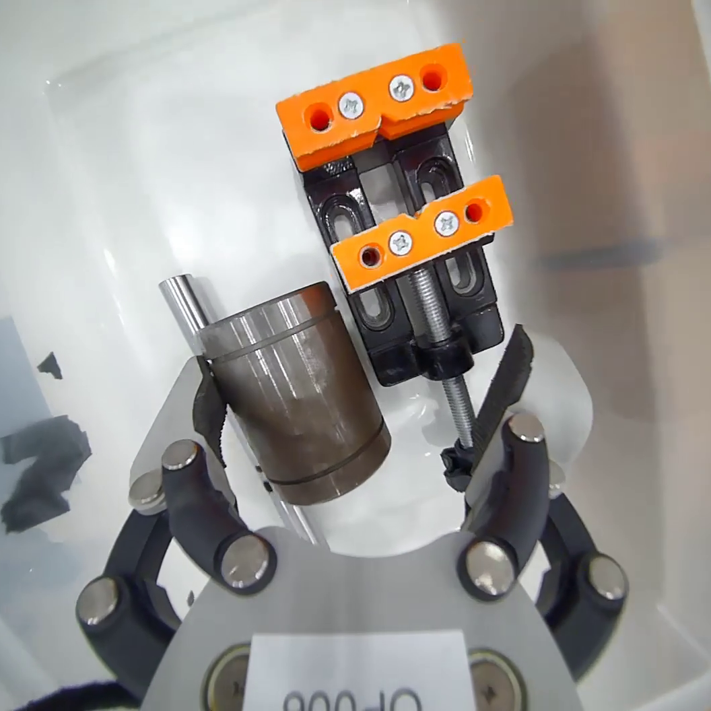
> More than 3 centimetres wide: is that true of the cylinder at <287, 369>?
yes
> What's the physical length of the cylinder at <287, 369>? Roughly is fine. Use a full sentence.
Lengthwise, the cylinder at <287, 369> comes in at around 7 centimetres.
